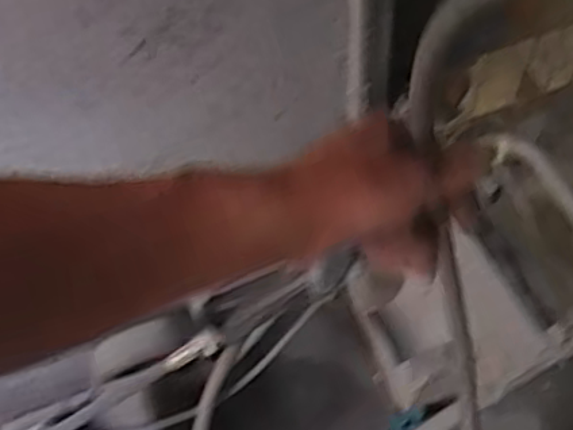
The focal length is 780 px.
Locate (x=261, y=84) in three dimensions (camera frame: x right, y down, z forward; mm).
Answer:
(-27, -155, 929)

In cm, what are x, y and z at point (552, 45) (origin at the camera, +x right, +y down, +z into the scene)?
(41.8, -26.7, 118.5)

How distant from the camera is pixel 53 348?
0.378 m

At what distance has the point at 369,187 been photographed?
38.9 centimetres

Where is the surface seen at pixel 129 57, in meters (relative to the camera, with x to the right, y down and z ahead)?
(-0.162, -0.165, 0.831)

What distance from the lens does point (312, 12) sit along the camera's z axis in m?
0.869

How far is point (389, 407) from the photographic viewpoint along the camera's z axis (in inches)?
51.04

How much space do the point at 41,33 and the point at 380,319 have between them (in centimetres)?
50.5

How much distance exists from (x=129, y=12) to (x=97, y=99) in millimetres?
117

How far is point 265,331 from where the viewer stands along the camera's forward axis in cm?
104.3

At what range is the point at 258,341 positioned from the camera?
1.048 metres

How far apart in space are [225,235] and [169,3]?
479 mm

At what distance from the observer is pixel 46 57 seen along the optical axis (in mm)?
791

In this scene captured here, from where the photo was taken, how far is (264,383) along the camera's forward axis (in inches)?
52.72

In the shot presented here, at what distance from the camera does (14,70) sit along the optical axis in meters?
0.790
